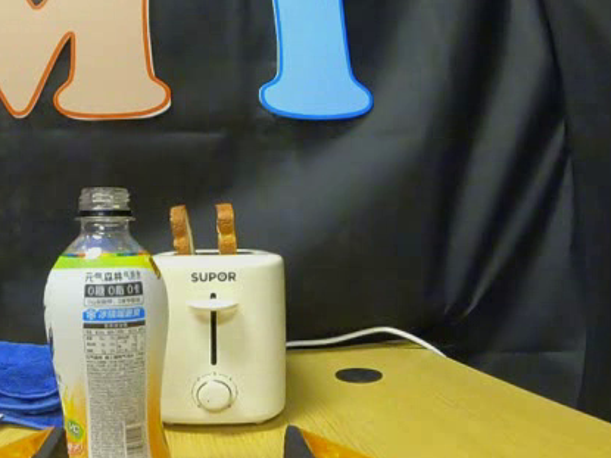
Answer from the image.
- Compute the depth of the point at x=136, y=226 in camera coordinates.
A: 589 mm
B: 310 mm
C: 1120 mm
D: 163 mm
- A
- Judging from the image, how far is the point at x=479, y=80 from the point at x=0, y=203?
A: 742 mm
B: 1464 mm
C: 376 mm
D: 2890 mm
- A
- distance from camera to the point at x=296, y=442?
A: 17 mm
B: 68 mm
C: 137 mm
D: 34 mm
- C
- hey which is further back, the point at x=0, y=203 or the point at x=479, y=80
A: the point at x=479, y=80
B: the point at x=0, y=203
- A
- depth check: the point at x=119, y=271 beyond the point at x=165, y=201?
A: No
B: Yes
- A
